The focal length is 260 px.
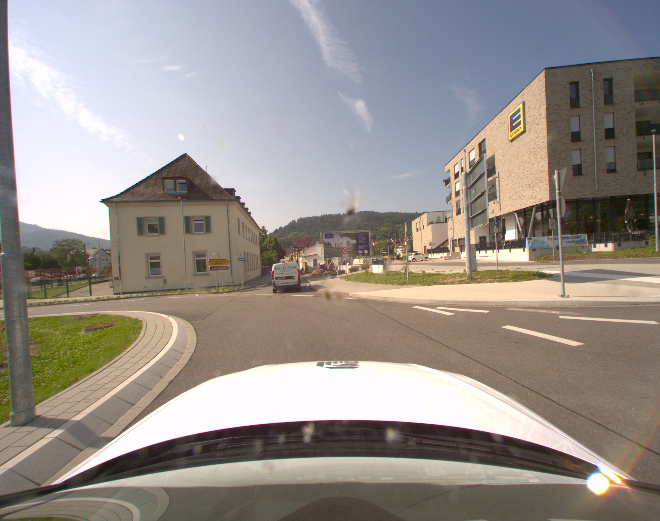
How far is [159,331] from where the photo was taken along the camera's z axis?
564 cm

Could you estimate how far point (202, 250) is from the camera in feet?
84.9

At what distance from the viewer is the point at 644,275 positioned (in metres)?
9.94

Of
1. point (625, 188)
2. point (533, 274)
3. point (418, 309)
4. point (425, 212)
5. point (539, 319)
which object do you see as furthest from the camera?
point (425, 212)

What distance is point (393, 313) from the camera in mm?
7574

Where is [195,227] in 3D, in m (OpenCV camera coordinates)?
(-15.91, -3.87, 31.05)

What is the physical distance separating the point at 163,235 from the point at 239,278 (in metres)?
8.12

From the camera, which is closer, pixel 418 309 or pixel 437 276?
pixel 418 309

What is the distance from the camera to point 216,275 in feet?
85.9

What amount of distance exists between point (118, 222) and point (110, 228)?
0.95 meters

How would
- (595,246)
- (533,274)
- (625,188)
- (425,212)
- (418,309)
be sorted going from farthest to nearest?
1. (425,212)
2. (625,188)
3. (595,246)
4. (533,274)
5. (418,309)

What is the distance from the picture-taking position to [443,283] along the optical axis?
496 inches

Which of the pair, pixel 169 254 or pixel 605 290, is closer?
pixel 605 290

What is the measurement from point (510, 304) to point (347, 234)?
2651cm

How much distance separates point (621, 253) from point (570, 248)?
4.01 meters

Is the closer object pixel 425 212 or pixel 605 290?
pixel 605 290

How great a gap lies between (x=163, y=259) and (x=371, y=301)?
77.3 feet

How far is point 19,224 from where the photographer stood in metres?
2.47

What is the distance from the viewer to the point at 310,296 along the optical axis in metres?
12.3

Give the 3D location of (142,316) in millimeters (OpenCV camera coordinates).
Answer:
(-5760, 1691, 8029)

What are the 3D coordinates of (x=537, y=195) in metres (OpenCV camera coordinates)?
(20.63, -6.36, 25.52)

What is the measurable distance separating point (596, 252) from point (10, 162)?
96.9ft

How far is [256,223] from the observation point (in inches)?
1690
